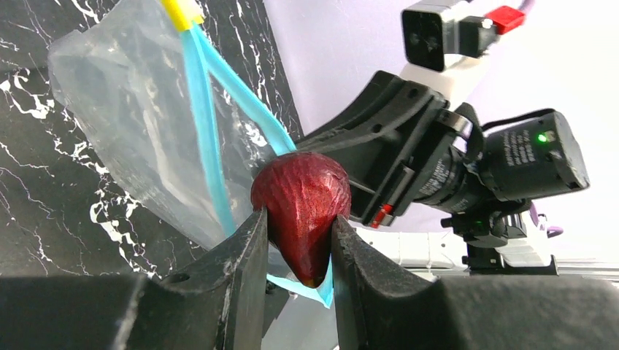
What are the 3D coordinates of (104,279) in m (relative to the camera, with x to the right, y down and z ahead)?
(-0.022, 0.011, 0.034)

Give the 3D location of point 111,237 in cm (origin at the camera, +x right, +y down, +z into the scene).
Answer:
(-20.6, 6.3, 33.4)

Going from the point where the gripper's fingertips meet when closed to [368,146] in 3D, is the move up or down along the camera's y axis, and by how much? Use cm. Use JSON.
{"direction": "up", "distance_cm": 4.0}

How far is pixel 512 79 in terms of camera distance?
0.618 metres

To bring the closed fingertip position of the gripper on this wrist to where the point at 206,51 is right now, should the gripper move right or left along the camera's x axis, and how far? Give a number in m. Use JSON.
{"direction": "left", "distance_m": 0.038}

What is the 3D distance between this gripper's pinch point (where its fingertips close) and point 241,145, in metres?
0.060

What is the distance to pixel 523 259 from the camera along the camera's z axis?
1.399ft

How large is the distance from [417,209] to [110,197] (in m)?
0.698

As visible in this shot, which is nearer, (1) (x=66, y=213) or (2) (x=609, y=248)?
(1) (x=66, y=213)

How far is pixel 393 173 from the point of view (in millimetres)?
211

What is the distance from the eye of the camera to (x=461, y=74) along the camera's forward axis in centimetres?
21.2

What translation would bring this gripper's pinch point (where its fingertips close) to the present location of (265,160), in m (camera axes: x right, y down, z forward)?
(-0.021, -0.029, 0.041)

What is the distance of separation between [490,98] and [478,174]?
0.489m

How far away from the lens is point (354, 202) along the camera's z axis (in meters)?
0.222

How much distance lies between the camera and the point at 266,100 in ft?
2.127

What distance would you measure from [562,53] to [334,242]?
0.703 metres

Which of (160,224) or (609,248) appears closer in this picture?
(160,224)

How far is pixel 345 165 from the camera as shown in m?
0.210

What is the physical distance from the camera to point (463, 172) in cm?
24.9

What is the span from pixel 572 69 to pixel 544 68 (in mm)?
44

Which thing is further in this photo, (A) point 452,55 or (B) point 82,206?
(B) point 82,206

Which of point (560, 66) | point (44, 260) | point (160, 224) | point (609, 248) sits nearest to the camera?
point (44, 260)

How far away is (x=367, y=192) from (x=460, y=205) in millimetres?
107

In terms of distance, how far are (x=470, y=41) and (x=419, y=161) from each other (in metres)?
0.083

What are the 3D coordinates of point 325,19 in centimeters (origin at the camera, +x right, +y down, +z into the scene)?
(4.7, -35.4, 70.0)

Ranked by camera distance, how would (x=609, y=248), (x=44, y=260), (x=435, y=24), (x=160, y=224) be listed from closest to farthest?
(x=435, y=24) → (x=44, y=260) → (x=160, y=224) → (x=609, y=248)

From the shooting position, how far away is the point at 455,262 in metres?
0.524
